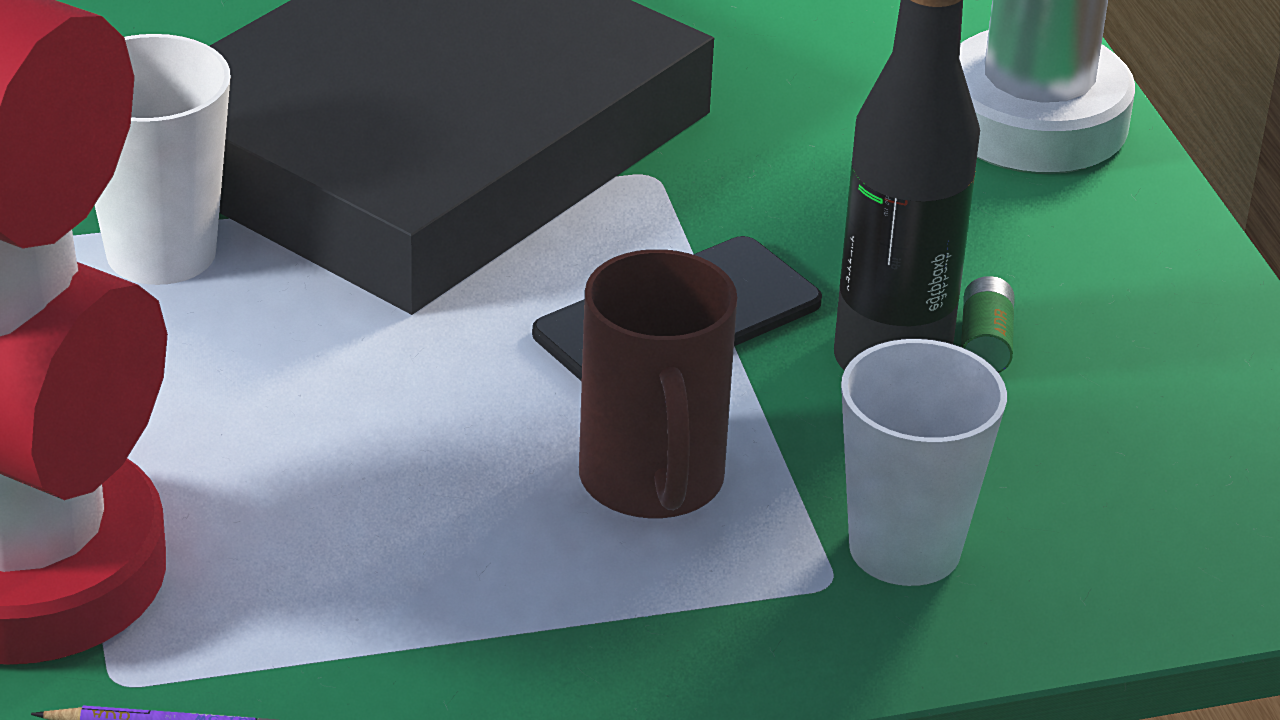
### Would you say the point at (334, 54) lies more than 3 m from where the camera is?
(A) No (B) Yes
(A)

### The mug located at (656, 382) nearer to the lens than the box located at (443, 126)?
(A) Yes (B) No
(A)

### Pick the farther one: the point at (910, 444) or the point at (1017, 111).
(A) the point at (1017, 111) (B) the point at (910, 444)
(A)

### camera to the cup located at (168, 163) distance pls
(A) 2.80 m (B) 1.54 m
(B)

### For this image, determine the depth of the point at (458, 225).
(A) 1.58 m (B) 0.52 m (C) 0.91 m
(A)

### How far is it from the box located at (443, 126) over to the cup located at (168, 163)?
(A) 0.10 m (B) 0.26 m (C) 0.43 m (D) 0.16 m
(D)

### distance the mug located at (656, 382) and the point at (1017, 111)
(A) 0.17 m (B) 0.80 m (C) 0.37 m
(C)

